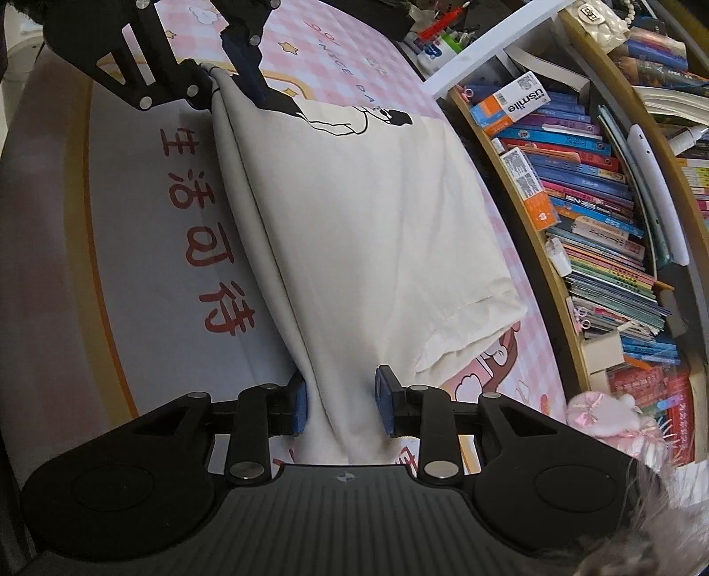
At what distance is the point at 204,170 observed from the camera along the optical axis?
0.172 meters

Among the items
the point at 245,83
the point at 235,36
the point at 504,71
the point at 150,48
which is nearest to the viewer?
the point at 150,48

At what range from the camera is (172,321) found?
13.5 cm

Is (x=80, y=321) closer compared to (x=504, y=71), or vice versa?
(x=80, y=321)

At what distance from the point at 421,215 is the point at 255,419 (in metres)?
0.226

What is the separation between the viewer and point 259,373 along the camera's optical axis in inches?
6.04

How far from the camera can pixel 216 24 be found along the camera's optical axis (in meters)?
0.227

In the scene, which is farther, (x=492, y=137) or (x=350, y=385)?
(x=492, y=137)

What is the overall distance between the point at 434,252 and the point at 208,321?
0.183 m

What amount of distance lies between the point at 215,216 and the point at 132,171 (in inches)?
2.17

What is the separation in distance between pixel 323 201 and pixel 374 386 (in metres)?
0.109

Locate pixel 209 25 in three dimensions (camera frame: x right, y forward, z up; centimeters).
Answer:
(-12.9, 22.1, 26.2)

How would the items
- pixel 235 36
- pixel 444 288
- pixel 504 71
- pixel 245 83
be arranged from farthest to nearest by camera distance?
pixel 504 71 → pixel 444 288 → pixel 245 83 → pixel 235 36

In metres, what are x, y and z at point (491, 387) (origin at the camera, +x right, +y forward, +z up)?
(0.140, 0.282, -0.086)

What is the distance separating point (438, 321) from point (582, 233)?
44.8 cm

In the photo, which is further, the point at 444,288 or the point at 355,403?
the point at 444,288

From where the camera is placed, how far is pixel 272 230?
140 mm

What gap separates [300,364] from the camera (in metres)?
0.133

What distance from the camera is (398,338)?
177 millimetres

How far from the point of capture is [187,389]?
0.129 meters

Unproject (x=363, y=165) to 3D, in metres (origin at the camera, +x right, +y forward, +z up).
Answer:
(0.015, 0.237, 0.099)

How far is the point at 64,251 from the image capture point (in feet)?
0.359

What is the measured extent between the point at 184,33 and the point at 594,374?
0.703m
